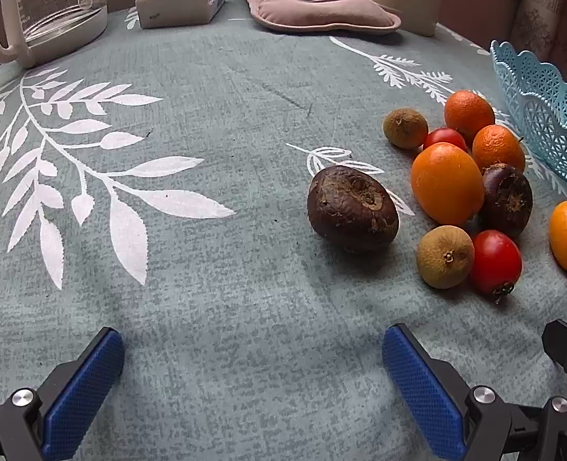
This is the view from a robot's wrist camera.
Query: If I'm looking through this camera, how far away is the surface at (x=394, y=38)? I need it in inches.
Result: Approximately 12.3 in.
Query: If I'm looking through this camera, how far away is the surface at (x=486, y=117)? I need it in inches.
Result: Approximately 7.1 in.
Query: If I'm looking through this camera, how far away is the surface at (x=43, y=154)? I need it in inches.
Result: Approximately 6.6 in.
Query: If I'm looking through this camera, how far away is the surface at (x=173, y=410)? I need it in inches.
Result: Approximately 3.6 in.
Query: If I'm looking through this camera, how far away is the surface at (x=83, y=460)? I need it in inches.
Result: Approximately 2.9 in.
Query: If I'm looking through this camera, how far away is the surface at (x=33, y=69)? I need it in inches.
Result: Approximately 10.3 in.
